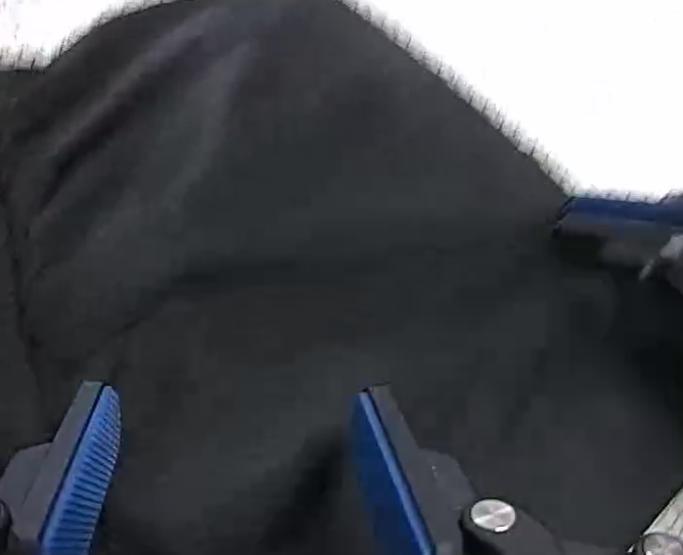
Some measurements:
camera depth of the soft black folded pants at (210, 236) (centimeters) = 16.5
camera depth of the spot at pixel (266, 436) (centimeters) = 13.9
camera depth of the spot at pixel (326, 310) (centimeters) = 16.6
camera depth of the spot at pixel (617, 275) (centimeters) = 19.5
camera depth of the spot at pixel (661, 343) (centimeters) = 18.5
camera depth of the spot at pixel (520, 473) (centimeters) = 15.1
